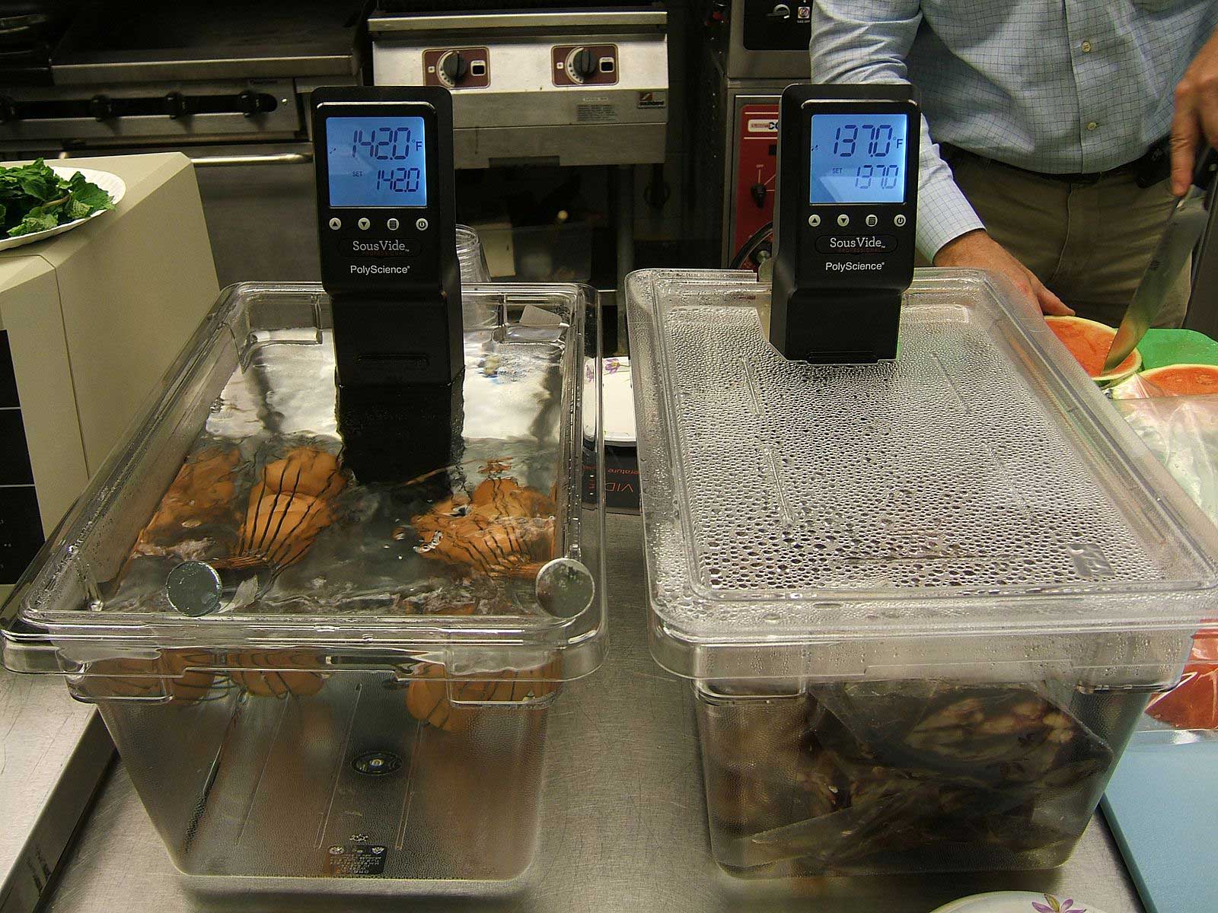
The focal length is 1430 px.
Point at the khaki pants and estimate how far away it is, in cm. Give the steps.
Pixel: (1076, 233)
Edges: (949, 162), (1187, 291)
Size in the image = sqrt((1187 - 949)**2 + (291 - 162)**2) = 271 px
Physical size ~ 37.3 cm
Depth = focal length * physical size / size in the image = 1430 * 37.3 / 271 = 196.8 cm
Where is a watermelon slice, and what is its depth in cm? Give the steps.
Pixel: (1093, 347)
Edges: (1047, 316), (1130, 374)
Size in the image = sqrt((1130 - 1047)**2 + (374 - 316)**2) = 101 px
Physical size ~ 10.1 cm
Depth = focal length * physical size / size in the image = 1430 * 10.1 / 101 = 143.0 cm
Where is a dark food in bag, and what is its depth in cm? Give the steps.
Pixel: (894, 772)
Edges: (708, 779), (1110, 761)
Size in the image = sqrt((1110 - 708)**2 + (779 - 761)**2) = 402 px
Physical size ~ 28.6 cm
Depth = focal length * physical size / size in the image = 1430 * 28.6 / 402 = 101.7 cm
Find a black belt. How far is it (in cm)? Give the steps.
Pixel: (1138, 168)
Edges: (948, 158), (1169, 168)
Size in the image = sqrt((1169 - 948)**2 + (168 - 158)**2) = 221 px
Physical size ~ 29.7 cm
Depth = focal length * physical size / size in the image = 1430 * 29.7 / 221 = 192.2 cm
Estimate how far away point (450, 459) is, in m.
1.149
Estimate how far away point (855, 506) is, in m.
1.044
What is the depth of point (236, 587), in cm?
102.5
